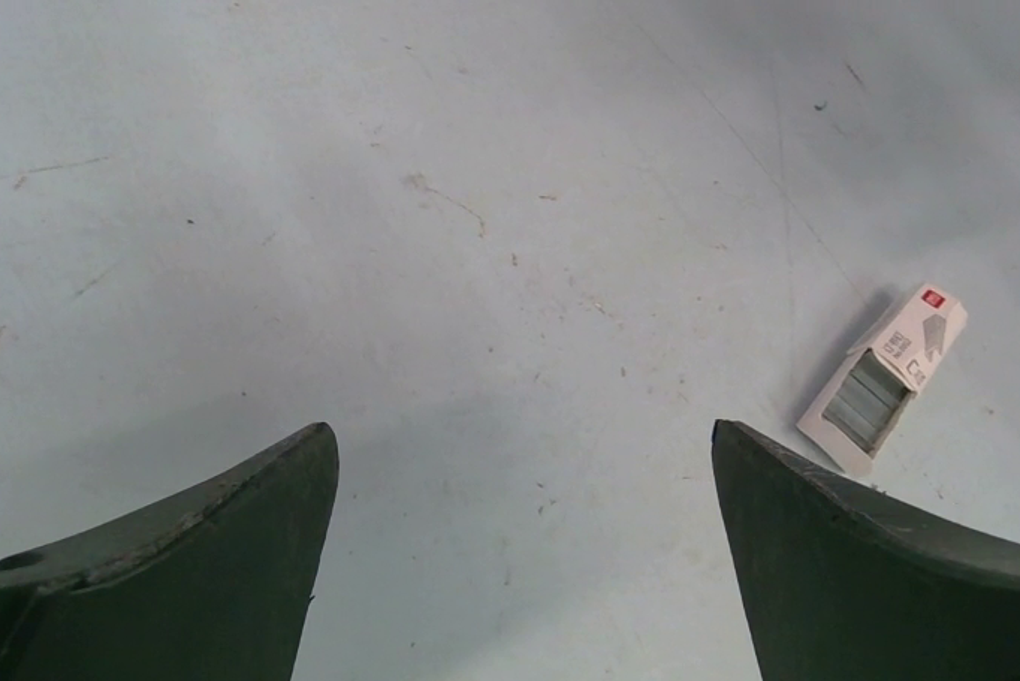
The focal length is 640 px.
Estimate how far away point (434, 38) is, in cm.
30.1
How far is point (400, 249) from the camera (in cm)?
24.9
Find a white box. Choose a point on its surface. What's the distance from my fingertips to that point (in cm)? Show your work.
Where the fingertips would meet: at (524, 438), depth ≈ 14.9 cm
White box: at (886, 370), depth ≈ 26.9 cm
Ahead = object depth − fingertip depth = 26.9 − 14.9 = 12.0 cm
Right of the fingertips ≈ 15.1 cm
Down from the fingertips ≈ -1.4 cm
Straight-line distance = √(ahead² + right² + down²) = √(12.0² + 15.1² + (-1.4)²) = 19.3 cm
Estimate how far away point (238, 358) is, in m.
0.22
